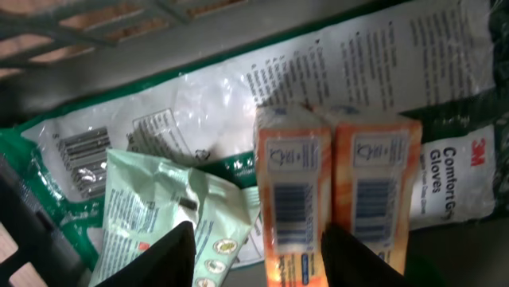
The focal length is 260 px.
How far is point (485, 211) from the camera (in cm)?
15.2
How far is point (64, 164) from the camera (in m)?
0.143
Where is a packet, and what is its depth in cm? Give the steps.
Pixel: (292, 135)
Edges: (260, 196), (330, 195)
Apparent size = sqrt((330 - 260)^2 + (196 - 195)^2) = 70 px
Physical size: about 2.4 cm
Distance = focal length * physical size / apparent size = 260 * 2.4 / 70 = 8.9 cm
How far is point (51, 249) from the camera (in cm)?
16.8
